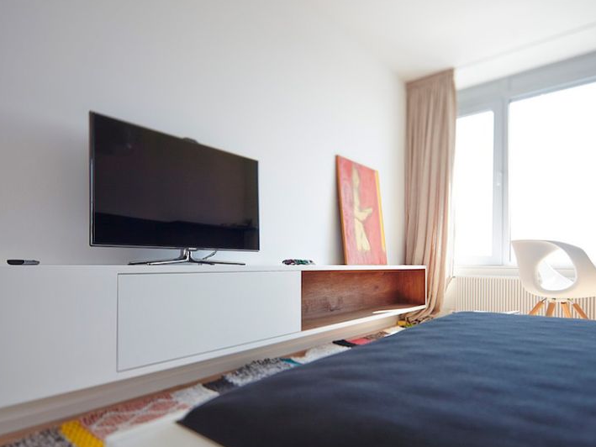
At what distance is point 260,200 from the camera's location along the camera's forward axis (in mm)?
2679

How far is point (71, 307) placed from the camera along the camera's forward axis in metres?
1.45

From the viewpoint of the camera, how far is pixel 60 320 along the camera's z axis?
4.67 ft

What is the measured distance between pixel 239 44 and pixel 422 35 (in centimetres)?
176

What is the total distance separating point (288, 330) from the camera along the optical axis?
236 cm

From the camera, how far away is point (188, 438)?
63cm

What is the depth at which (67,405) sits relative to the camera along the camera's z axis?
167cm

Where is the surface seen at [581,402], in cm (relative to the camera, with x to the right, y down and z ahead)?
(42, 27, 63)

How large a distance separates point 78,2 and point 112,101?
0.43 metres

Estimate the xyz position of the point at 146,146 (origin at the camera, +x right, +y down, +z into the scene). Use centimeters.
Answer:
(-68, -34, 190)

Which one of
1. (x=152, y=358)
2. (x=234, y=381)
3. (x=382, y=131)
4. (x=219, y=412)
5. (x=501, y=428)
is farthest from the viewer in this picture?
(x=382, y=131)

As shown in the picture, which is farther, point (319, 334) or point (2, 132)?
point (319, 334)

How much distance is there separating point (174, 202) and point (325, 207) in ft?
5.05

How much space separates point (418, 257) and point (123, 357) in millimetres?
3172

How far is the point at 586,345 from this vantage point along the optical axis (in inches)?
41.3

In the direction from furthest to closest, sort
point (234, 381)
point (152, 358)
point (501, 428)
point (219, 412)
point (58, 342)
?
point (234, 381)
point (152, 358)
point (58, 342)
point (219, 412)
point (501, 428)

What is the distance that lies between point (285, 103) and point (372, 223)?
137 cm

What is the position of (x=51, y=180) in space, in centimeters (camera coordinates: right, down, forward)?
(-102, -18, 175)

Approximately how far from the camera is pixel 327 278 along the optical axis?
3.20 m

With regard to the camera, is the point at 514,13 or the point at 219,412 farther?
the point at 514,13

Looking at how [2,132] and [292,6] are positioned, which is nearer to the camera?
[2,132]

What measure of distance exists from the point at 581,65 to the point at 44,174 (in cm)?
425

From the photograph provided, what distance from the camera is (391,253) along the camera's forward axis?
13.6 feet
